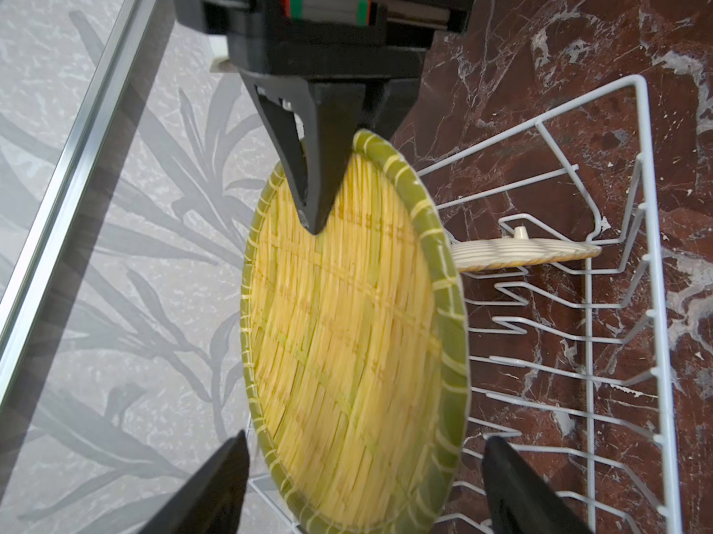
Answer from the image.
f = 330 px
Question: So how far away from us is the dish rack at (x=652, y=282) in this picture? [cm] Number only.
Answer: 15.0

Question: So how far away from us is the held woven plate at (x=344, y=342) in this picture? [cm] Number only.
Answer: 15.9

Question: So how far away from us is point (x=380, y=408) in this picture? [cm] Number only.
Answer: 13.3

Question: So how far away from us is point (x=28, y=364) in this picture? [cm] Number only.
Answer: 38.4

